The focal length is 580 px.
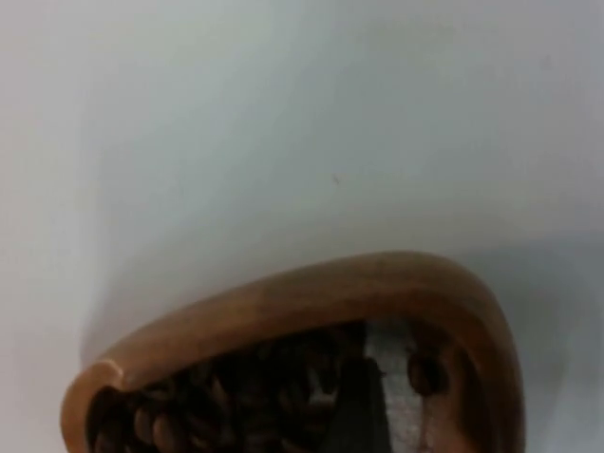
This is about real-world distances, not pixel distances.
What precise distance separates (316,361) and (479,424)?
0.116 ft

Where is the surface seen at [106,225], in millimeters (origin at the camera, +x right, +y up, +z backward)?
(-45, 0, -134)

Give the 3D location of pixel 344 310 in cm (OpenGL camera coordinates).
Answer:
(0.8, -1.6, -11.3)

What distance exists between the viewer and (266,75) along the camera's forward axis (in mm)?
126

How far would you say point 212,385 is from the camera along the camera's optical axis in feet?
0.408

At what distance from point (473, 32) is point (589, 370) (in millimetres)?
80

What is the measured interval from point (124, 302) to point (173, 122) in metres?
0.044

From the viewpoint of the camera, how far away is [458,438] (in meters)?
0.122

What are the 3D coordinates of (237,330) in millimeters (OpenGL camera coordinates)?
(-13, -21, -118)

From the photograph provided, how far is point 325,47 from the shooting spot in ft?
0.409

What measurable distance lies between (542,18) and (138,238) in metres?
0.099

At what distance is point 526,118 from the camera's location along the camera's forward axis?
125 millimetres

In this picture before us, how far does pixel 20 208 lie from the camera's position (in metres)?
0.135

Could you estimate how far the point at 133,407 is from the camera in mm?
127

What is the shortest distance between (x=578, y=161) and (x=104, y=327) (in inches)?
4.47

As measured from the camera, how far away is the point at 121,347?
0.430ft

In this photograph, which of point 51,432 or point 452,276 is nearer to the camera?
point 452,276

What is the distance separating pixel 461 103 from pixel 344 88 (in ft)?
0.082

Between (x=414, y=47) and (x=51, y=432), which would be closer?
(x=414, y=47)

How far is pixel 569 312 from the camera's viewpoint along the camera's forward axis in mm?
131
